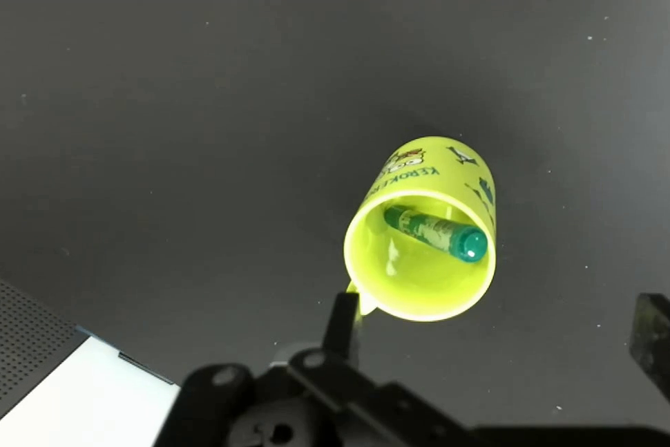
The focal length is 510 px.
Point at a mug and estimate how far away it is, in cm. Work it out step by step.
Position in the image: (413, 283)
Endpoints: (419, 138), (419, 321)
Apparent size = 321 - 138 = 183 px
Actual size ≈ 12.2 cm
Distance = focal length · actual size / apparent size = 510 · 12.2 / 183 = 34.0 cm
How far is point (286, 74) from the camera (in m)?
0.342
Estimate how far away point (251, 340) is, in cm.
47.8
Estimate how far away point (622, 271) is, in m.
0.377
